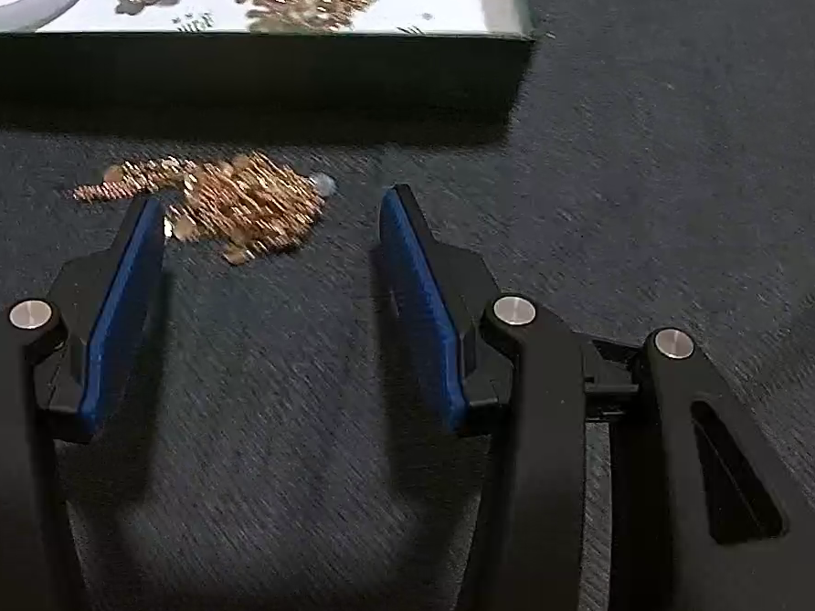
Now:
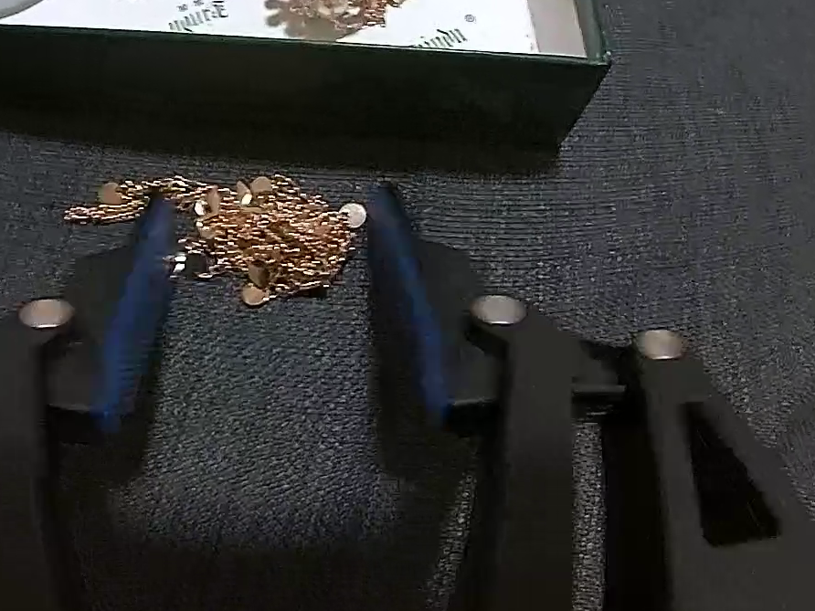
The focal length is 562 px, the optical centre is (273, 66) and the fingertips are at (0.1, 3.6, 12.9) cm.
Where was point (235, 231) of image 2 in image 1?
[217, 198]
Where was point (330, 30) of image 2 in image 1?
[302, 31]
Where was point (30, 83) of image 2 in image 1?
[44, 86]
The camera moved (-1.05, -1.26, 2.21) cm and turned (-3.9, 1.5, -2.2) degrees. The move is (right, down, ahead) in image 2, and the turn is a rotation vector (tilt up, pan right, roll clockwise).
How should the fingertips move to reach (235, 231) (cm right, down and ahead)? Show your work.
Same point in image 1: (217, 198)
Lens distortion: small
Without the rotation = (217, 198) rotated by (3.9, -1.5, 2.2) degrees = (199, 156)
Parallax in y = 156 - 231 = -75 px
Pixels from centre = 156 - 66 = 90 px
Depth = (focal length × move down - pixels from centre × move ahead) / parallax = (562 × (-1.26) - 90 × 2.21) / (-75) = (-708.12 - 198.9) / (-75) = -907.02 / (-75) = 12.1 cm
Right of the camera = (x - centre x) × depth / focal length = (235 - 273) × 12.1 / 562 = -0.8 cm
Down from the camera = (y - centre y) × depth / focal length = (231 - 66) × 12.1 / 562 = 3.6 cm
Offset = (right, down, depth) - fingertips = (-0.8, 3.6, 12.1) - (0.1, 3.6, 12.9) = (-0.9, 0.0, -0.8) cm
Between the fingers? yes
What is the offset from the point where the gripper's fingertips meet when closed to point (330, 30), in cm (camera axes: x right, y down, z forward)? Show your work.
Same point in image 1: (302, 31)
Lens distortion: small
Without the rotation = (302, 31) rotated by (3.9, -1.5, 2.2) degrees = (289, -7)
Parallax in x = 289 - 330 = -41 px
Pixels from centre = 289 - 273 = 16 px
Depth = (focal length × move right - pixels from centre × move ahead) / parallax = (562 × (-1.05) - 16 × 2.21) / (-41) = (-590.1 - 35.36) / (-41) = -625.46 / (-41) = 15.3 cm
Right of the camera = (x - centre x) × depth / focal length = (330 - 273) × 15.3 / 562 = 1.6 cm
Down from the camera = (y - centre y) × depth / focal length = (30 - 66) × 15.3 / 562 = -1.0 cm
Offset = (right, down, depth) - fingertips = (1.6, -1.0, 15.3) - (0.1, 3.6, 12.9) = (1.5, -4.6, 2.4) cm
Between the fingers? no
